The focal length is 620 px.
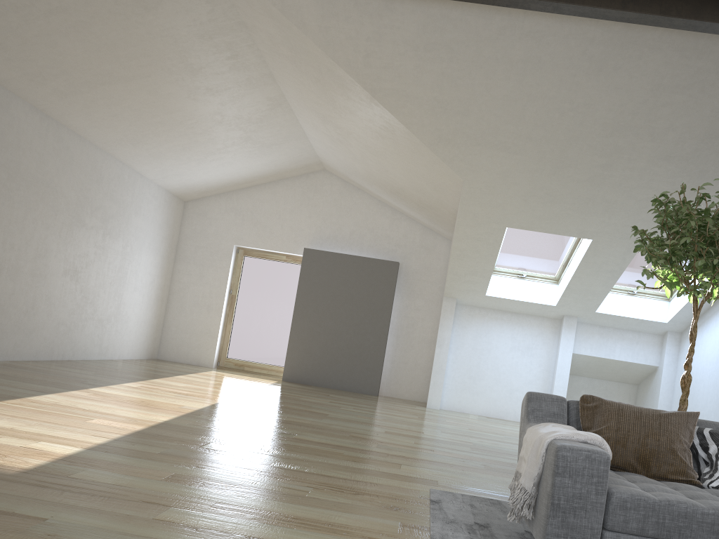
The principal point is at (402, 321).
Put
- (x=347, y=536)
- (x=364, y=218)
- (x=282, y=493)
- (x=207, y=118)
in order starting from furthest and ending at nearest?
(x=364, y=218) > (x=207, y=118) > (x=282, y=493) > (x=347, y=536)

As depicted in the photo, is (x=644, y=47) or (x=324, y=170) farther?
(x=324, y=170)

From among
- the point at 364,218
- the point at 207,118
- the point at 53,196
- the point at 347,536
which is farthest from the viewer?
the point at 364,218

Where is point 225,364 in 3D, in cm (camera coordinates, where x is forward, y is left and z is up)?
(1085, 309, -76)

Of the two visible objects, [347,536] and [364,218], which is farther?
[364,218]

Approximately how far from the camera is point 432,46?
536 cm

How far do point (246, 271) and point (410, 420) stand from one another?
16.4 feet

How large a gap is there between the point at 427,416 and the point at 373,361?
2.33 m

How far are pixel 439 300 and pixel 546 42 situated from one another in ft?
19.0

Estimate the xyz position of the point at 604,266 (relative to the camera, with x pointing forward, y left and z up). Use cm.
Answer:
(806, -261, 71)

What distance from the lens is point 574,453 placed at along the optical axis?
2.27 m

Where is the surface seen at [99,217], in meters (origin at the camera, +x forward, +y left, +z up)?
(8.27, 4.03, 1.38)

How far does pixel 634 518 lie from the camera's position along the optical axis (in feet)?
7.38

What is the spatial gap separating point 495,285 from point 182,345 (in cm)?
543

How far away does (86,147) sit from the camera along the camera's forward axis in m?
7.75

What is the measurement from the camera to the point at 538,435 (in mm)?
2531

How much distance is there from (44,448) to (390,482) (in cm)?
188

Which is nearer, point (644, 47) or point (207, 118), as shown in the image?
point (644, 47)

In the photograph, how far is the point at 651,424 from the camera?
2.84 metres

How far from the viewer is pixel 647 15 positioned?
4.53 meters

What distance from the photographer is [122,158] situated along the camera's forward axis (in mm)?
8498

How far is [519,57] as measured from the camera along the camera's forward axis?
5.31 meters

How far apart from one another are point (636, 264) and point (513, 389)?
258cm
